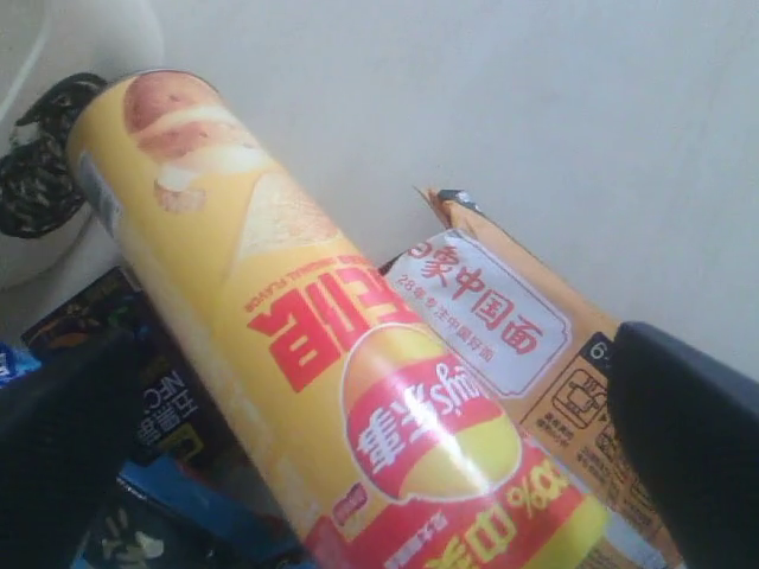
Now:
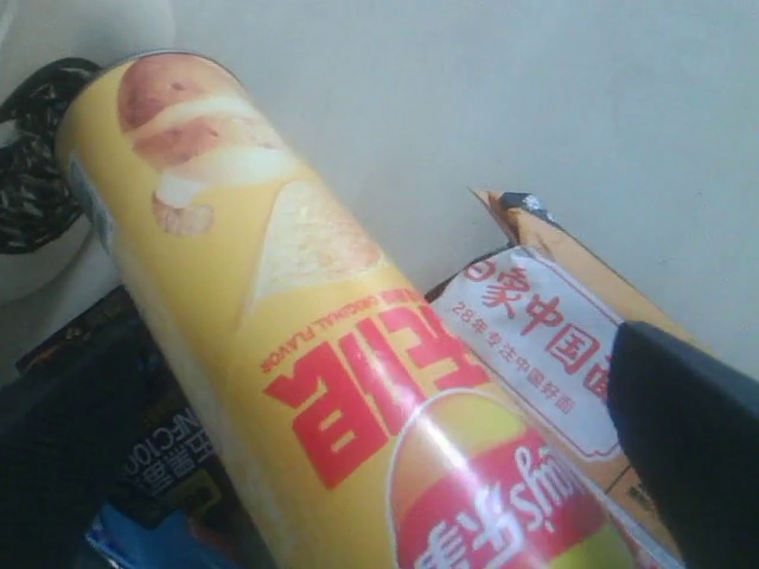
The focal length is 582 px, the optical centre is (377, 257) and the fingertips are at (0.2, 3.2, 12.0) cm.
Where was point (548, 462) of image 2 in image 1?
[461, 375]
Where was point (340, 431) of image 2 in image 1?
[306, 351]
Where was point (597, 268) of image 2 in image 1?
[510, 245]
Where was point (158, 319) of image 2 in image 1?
[158, 279]
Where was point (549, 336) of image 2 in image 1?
[474, 299]
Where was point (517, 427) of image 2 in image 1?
[440, 351]
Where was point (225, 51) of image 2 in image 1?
[210, 70]
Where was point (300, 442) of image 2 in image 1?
[275, 360]
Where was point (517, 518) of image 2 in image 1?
[434, 406]
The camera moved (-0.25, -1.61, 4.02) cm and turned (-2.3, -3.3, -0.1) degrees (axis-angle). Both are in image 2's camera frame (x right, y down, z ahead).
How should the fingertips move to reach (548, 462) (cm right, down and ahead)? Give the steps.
Same point in image 1: (461, 375)
Lens distortion: small
With the camera's turn undone = (461, 375) rotated by (2.3, 3.3, 0.1) degrees = (495, 352)
Disparity in y = 352 - 462 = -110 px
Pixels from centre = 352 - 257 = 95 px
Depth = (focal length * move down - pixels from centre * move ahead) / disparity = (582 * (-1.61) - 95 * 4.02) / (-110) = (-937.02 - 381.9) / (-110) = -1318.92 / (-110) = 12.0 cm
Right of the camera = (x - centre x) * depth / focal length = (548 - 377) * 12.0 / 582 = 3.5 cm
Down from the camera = (y - centre y) * depth / focal length = (462 - 257) * 12.0 / 582 = 4.2 cm
Offset = (right, down, depth) - fingertips = (3.5, 4.2, 12.0) - (0.2, 3.2, 12.0) = (3.3, 1.0, 0.0) cm
Between the fingers? maybe
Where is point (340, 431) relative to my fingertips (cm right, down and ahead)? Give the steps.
Same point in image 1: (306, 351)
Lens distortion: small
With the camera's turn undone = (306, 351) rotated by (2.3, 3.3, 0.1) degrees = (340, 327)
Disparity in y = 327 - 431 = -104 px
Pixels from centre = 327 - 257 = 70 px
Depth = (focal length * move down - pixels from centre * move ahead) / disparity = (582 * (-1.61) - 70 * 4.02) / (-104) = (-937.02 - 281.4) / (-104) = -1218.42 / (-104) = 11.7 cm
Right of the camera = (x - centre x) * depth / focal length = (340 - 377) * 11.7 / 582 = -0.7 cm
Down from the camera = (y - centre y) * depth / focal length = (431 - 257) * 11.7 / 582 = 3.5 cm
Offset = (right, down, depth) - fingertips = (-0.7, 3.5, 11.7) - (0.2, 3.2, 12.0) = (-0.9, 0.3, -0.3) cm
Between the fingers? yes
